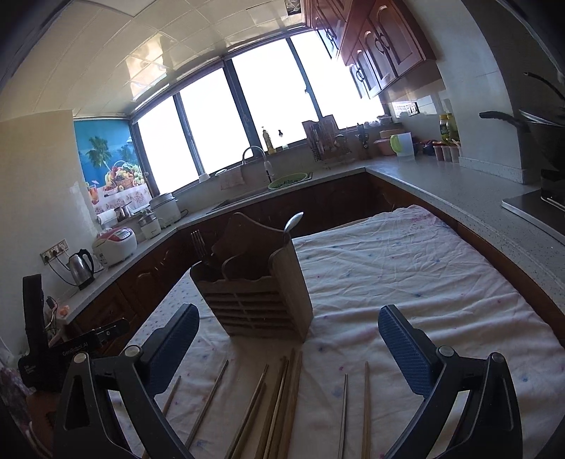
> What is the Euclidean distance between the surface at <114, 136> and the surface at <364, 127>?
Straight line: 2.52 metres.
> The surface at <329, 93> vs the surface at <176, 280>: is the first one farther from the camera? True or false?
true
> If I'm looking through this camera, how far away is the surface at <329, 152>?
1.54 metres or so.
> Check whether the distance from the camera to the surface at <168, 246> is below 2.9 metres. True or false?
true
> I'm wondering how far the surface at <329, 152> is from the surface at <168, 246>.
Roughly 1.39 metres in a straight line.
> what depth is the surface at <110, 165> at
Around 1.55 metres.
> what depth is the surface at <114, 136> at
Around 1.58 metres.
